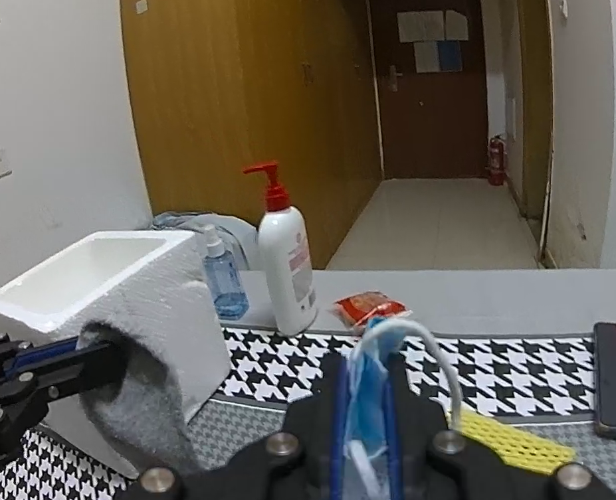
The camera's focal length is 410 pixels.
Q1. How far from the camera would you say pixel (300,336) is?
A1. 0.48 m.

Q2. Quick one: pixel (511,180) nearer the lens than pixel (44,342)?
A2. No.

Q3. What's the camera depth reading for pixel (300,11)?
A3. 1.89 m.

Q4. I want to know how far pixel (551,18) is from the camera.
A4. 1.45 m.

Q5. Pixel (484,198) — depth?
A5. 3.13 m.

Q6. please estimate depth for pixel (171,147)
A6. 1.65 m.

